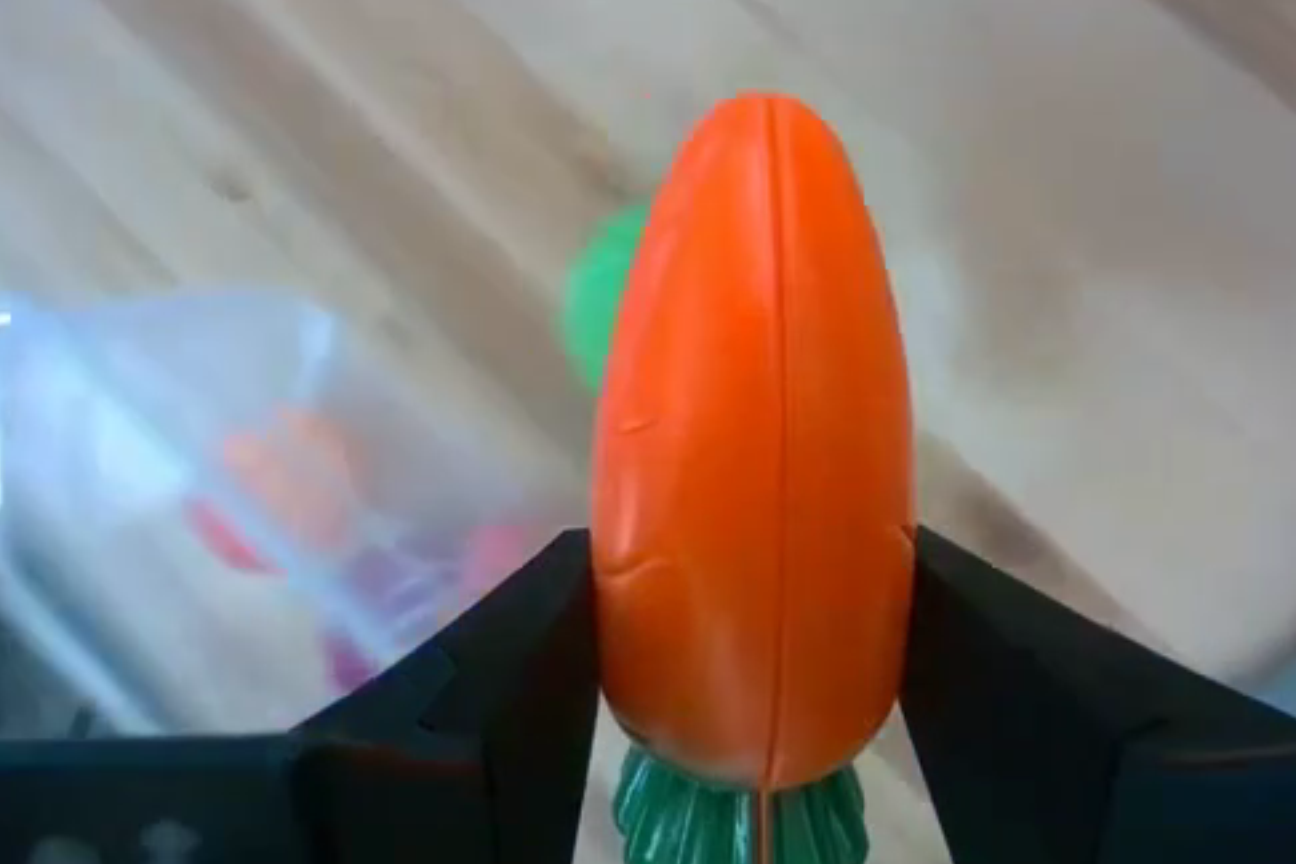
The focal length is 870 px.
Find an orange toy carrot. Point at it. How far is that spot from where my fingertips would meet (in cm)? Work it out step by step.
Where the fingertips would meet: at (739, 568), depth ~ 11.0 cm
Orange toy carrot: at (753, 409), depth ~ 8.2 cm
Forward = object depth - fingertip depth = 8.2 - 11.0 = -2.8 cm
Right of the fingertips ~ -0.1 cm
Down from the fingertips ~ -2.0 cm
Total distance = sqrt(forward**2 + right**2 + down**2) = sqrt((-2.8)**2 + (-0.1)**2 + (-2.0)**2) = 3.4 cm
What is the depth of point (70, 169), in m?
0.318
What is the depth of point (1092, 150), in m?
0.159
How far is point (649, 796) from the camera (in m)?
0.096
